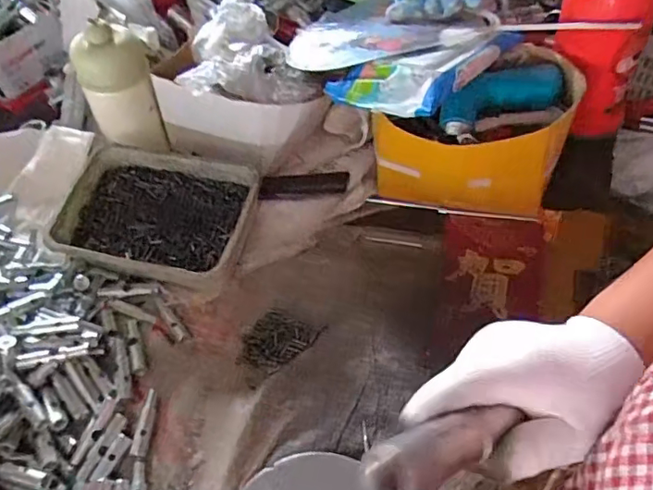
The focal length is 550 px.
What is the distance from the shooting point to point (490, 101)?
48.7 cm

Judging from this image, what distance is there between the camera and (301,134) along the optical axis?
0.59 m

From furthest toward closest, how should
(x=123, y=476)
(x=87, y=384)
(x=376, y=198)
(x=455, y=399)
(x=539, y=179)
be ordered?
(x=376, y=198)
(x=539, y=179)
(x=87, y=384)
(x=123, y=476)
(x=455, y=399)

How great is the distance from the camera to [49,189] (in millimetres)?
551

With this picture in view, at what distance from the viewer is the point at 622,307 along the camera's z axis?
0.34 m

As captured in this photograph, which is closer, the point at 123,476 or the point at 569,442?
the point at 569,442

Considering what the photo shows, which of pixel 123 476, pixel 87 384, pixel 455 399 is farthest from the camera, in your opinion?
pixel 87 384

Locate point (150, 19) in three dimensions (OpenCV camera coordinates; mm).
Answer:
(-181, -231, 560)

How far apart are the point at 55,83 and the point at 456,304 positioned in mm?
550

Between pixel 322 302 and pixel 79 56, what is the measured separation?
320mm

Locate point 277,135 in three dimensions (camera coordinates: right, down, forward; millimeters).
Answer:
(-47, -107, 532)

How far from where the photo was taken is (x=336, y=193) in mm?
541

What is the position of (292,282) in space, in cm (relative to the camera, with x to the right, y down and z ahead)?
(-3.0, 3.4, 48.9)

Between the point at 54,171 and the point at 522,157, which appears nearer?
the point at 522,157

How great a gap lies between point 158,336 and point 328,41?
332 millimetres

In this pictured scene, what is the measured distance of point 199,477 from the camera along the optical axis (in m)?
0.39

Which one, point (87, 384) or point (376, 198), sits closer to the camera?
point (87, 384)

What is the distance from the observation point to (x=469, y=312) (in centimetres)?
45.4

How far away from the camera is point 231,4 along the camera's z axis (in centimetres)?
56.2

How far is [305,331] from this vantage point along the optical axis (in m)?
0.45

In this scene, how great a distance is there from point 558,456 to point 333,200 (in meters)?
0.32

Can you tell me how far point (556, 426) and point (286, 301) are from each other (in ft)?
0.82

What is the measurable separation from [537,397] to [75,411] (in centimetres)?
32.9
